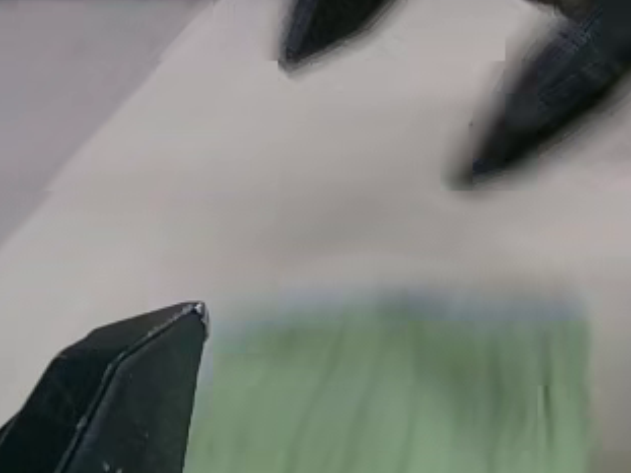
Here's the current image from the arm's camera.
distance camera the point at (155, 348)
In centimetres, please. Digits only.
8.7
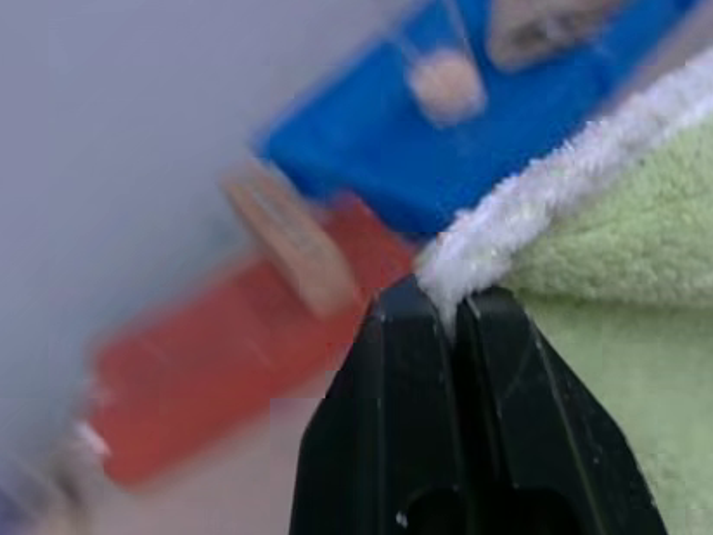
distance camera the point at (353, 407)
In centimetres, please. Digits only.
6.9
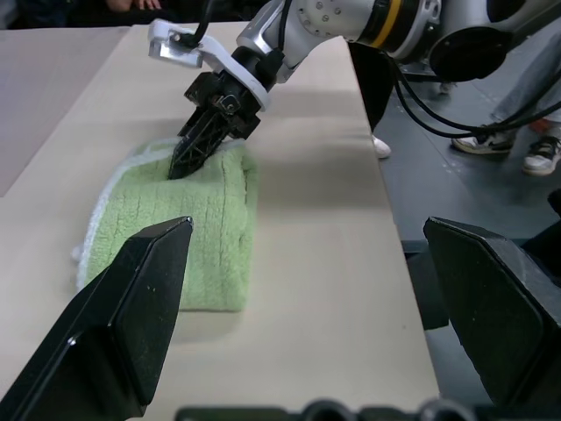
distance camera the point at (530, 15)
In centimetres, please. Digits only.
26.2
